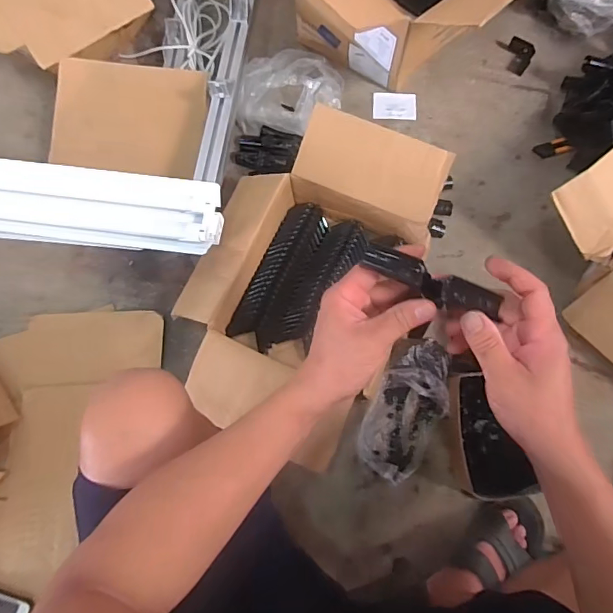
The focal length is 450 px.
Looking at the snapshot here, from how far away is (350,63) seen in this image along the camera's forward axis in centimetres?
97.1

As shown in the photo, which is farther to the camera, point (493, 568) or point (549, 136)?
point (549, 136)

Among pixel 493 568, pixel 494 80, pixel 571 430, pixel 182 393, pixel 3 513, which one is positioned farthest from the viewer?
pixel 494 80

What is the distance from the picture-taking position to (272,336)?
2.852 feet

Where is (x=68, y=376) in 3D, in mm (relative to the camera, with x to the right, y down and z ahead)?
(-449, 128, 907)

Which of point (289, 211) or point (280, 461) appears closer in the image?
point (280, 461)

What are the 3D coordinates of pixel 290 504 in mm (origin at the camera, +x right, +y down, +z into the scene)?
(-24, 344, 828)

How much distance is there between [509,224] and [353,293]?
64.7cm

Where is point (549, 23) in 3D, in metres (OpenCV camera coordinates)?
(0.585, -0.681, 1.009)

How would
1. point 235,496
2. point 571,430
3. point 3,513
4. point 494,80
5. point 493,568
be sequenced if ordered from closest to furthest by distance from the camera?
point 571,430 → point 235,496 → point 493,568 → point 3,513 → point 494,80

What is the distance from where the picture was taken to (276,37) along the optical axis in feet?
3.361

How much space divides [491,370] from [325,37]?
882mm

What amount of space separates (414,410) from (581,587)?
0.455m

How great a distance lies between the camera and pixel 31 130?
104.5 cm

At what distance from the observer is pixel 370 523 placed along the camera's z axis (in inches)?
33.05

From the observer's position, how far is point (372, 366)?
39.2cm

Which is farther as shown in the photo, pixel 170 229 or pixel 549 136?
pixel 549 136

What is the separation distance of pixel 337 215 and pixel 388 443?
44.4 cm

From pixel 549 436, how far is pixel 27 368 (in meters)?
0.903

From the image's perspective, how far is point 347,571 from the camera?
0.782 meters

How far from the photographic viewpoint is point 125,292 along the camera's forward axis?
93.4 centimetres

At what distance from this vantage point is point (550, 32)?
1.005m

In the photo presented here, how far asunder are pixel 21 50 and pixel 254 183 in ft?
1.804
